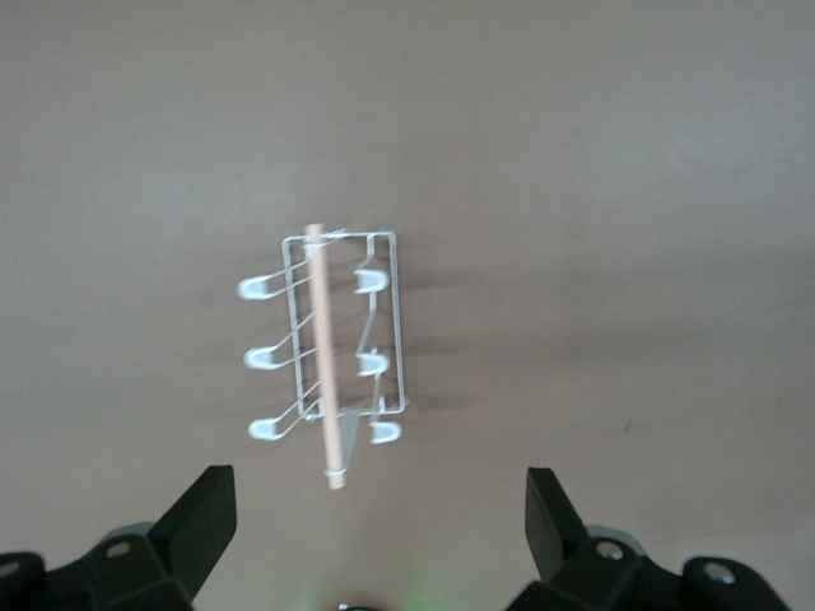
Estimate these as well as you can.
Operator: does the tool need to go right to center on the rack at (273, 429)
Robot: No.
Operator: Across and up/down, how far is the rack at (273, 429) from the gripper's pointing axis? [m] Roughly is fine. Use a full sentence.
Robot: The alignment correction needed for the rack at (273, 429) in gripper coordinates is 0.13 m to the left and 0.08 m down.
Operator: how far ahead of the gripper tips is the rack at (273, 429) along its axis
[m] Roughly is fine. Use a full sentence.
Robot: Ignoring sideways offset, the rack at (273, 429) is ahead of the fingertips along the gripper's axis by 0.31 m.
